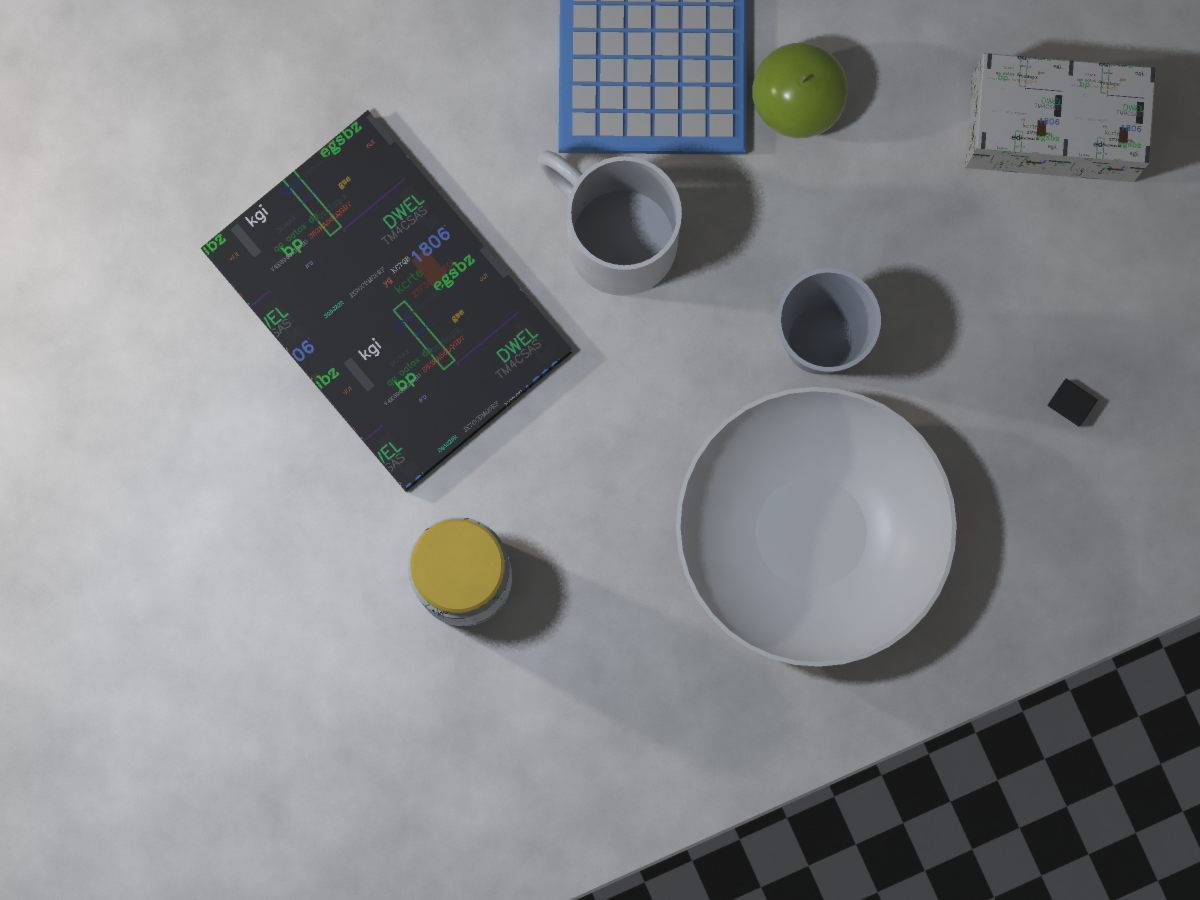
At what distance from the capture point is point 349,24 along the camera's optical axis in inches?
95.56

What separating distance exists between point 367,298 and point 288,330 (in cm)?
5.9

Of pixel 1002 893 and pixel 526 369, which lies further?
pixel 1002 893

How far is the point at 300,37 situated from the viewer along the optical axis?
2426mm

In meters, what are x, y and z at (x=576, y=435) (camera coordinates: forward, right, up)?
(2.396, -0.016, 0.010)

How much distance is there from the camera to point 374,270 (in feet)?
7.845

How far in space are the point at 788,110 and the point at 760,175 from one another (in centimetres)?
6.7

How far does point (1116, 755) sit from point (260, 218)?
1.254 meters

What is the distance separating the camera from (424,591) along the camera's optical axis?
2268 mm

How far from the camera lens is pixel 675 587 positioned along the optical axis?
7.824 ft

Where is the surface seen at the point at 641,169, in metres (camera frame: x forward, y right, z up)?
(2.323, 0.028, 0.188)

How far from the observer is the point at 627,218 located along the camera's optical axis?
2409 millimetres

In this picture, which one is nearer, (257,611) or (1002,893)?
(257,611)

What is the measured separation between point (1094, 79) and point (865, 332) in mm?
231

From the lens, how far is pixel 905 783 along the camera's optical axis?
3.308 meters

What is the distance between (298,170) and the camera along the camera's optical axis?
239.9 centimetres
